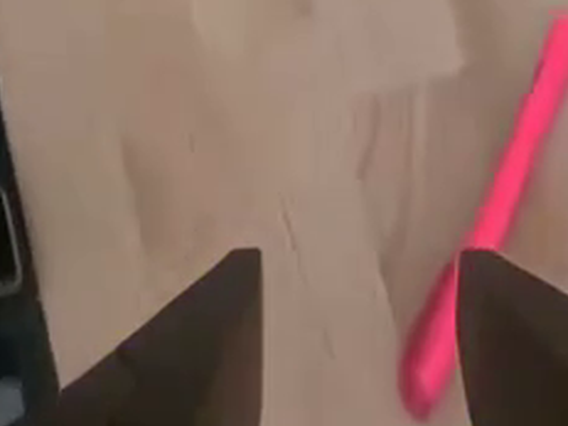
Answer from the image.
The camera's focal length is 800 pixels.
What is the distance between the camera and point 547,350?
About 77 mm.
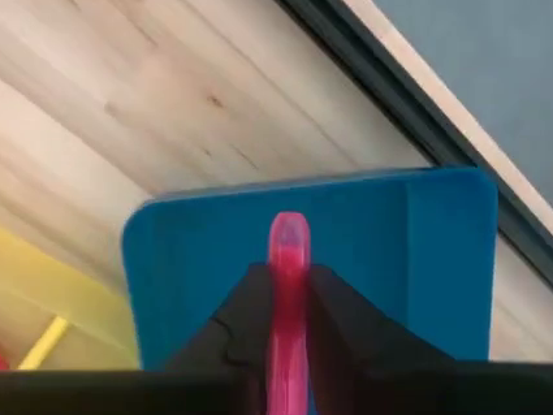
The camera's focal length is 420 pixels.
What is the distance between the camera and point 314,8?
About 237 mm.
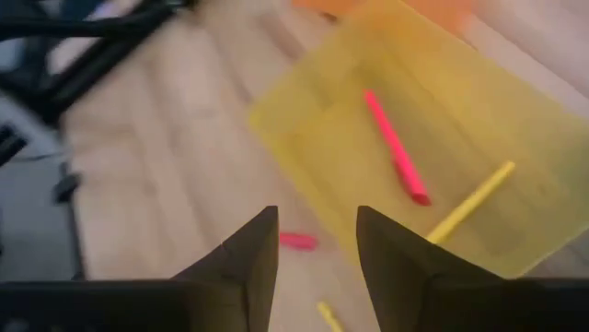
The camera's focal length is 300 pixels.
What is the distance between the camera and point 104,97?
About 526 mm.
